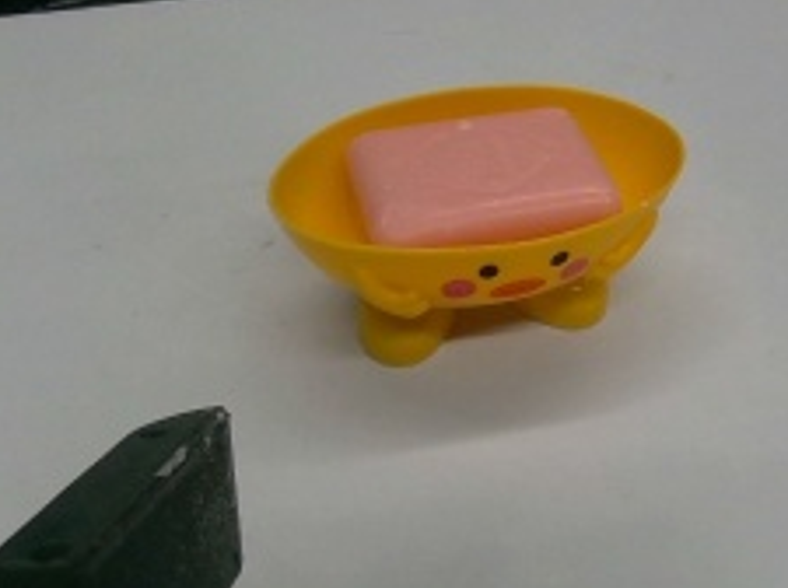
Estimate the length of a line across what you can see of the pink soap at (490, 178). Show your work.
Real span ≈ 7.3 cm
Edges: (357, 196), (600, 164)
Apparent span = √((600 − 357)² + (196 − 164)²) = 245 px
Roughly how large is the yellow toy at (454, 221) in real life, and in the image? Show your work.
Real span ≈ 11.4 cm
Edges: (306, 253), (676, 174)
Apparent span = √((676 − 306)² + (253 − 174)²) = 378 px
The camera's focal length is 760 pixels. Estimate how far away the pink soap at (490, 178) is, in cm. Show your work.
Distance from the camera = focal length × real span ÷ apparent span = 760 × 7.3 ÷ 245 = 22.6 cm
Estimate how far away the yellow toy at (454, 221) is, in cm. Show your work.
Distance from the camera = focal length × real span ÷ apparent span = 760 × 11.4 ÷ 378 = 22.9 cm
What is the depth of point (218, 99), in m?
0.334
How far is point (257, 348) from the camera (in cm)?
25.3
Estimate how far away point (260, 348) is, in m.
0.253
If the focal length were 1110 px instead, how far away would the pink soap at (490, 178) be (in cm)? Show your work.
Distance from the camera = focal length × real span ÷ apparent span = 1110 × 7.3 ÷ 245 = 33.1 cm
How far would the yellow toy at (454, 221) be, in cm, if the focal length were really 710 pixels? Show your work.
Distance from the camera = focal length × real span ÷ apparent span = 710 × 11.4 ÷ 378 = 21.4 cm
